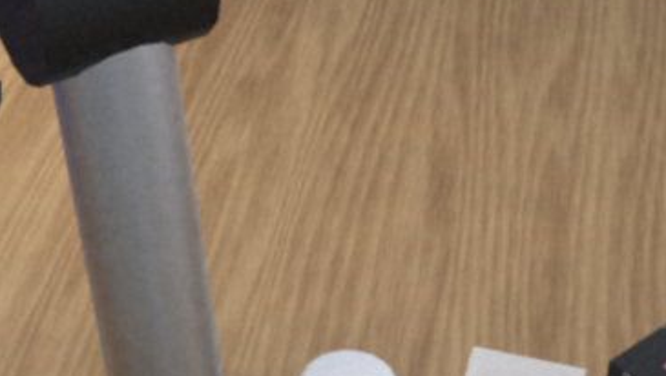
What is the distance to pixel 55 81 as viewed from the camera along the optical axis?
29.41 inches

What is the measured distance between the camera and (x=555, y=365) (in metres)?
1.229

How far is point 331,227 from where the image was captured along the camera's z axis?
1.461 m

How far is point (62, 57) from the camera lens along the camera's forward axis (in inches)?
28.57
